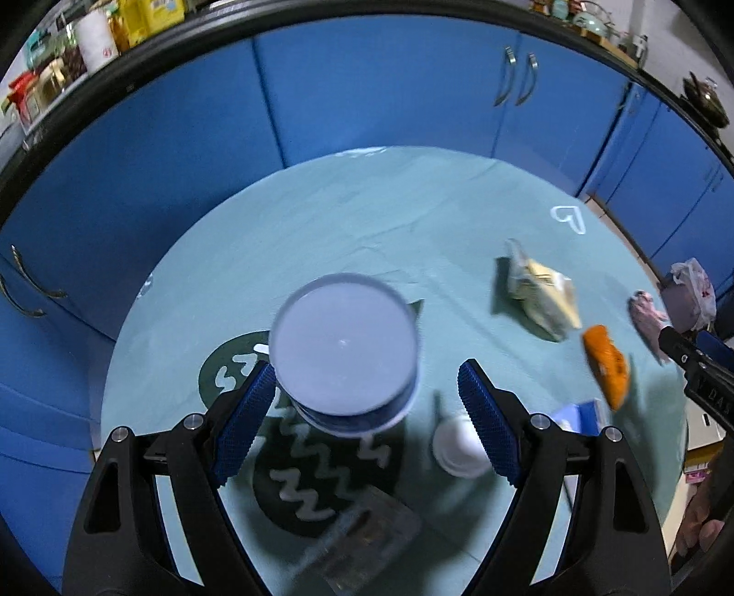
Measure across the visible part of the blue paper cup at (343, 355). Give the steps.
Real size ≈ 6.9 cm
Opposite edges: (269, 355), (419, 355)
Apparent size = 419 − 269 = 150 px
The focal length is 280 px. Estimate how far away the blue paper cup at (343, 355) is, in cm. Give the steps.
Depth = focal length × real size ÷ apparent size = 280 × 6.9 ÷ 150 = 12.9 cm
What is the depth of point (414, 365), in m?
0.121
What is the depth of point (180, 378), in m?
0.170
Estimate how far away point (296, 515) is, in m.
0.126
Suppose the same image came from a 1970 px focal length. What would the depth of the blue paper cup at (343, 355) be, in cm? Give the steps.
Depth = focal length × real size ÷ apparent size = 1970 × 6.9 ÷ 150 = 90.6 cm
